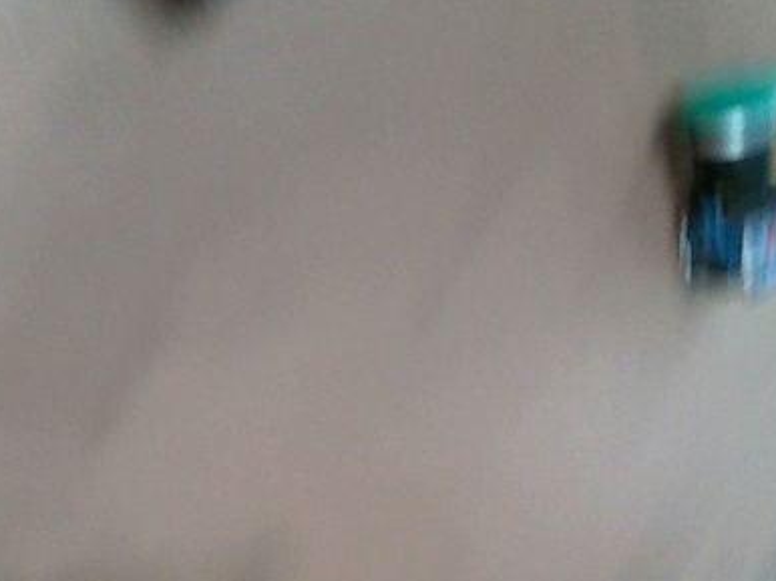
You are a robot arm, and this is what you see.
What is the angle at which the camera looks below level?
57°
